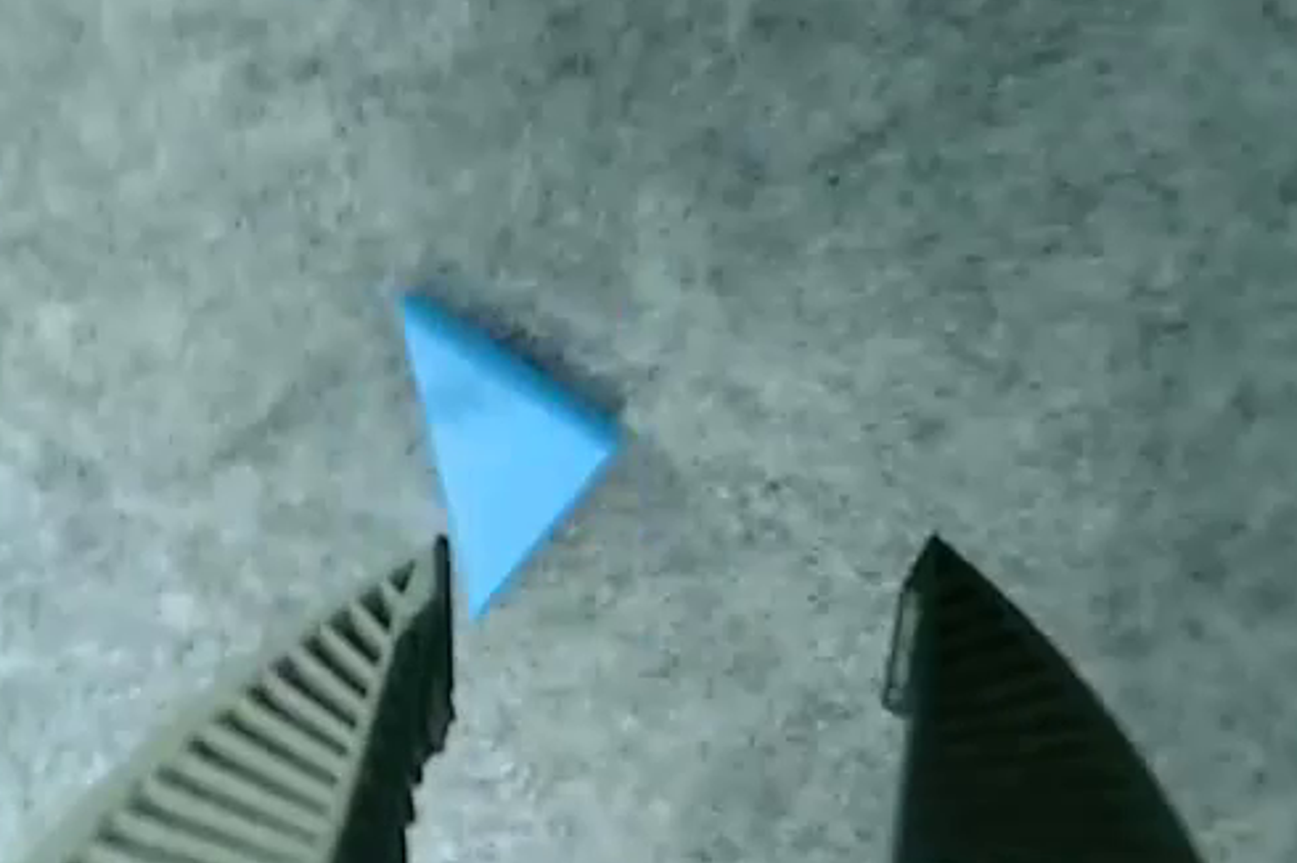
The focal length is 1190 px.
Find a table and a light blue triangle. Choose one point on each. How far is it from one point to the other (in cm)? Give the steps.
Table: at (1070, 62), depth ≈ 14.4 cm
Light blue triangle: at (504, 440), depth ≈ 15.5 cm
Difference in the image plane ≈ 8.3 cm
Depth difference = 15.5 - 14.4 = 1.1 cm
Straight-line distance = √(difference in the image plane² + depth difference²) = √(8.3² + 1.1²) = 8.4 cm
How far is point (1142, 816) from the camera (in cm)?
8.5
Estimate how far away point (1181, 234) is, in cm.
15.0
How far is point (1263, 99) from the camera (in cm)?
14.5
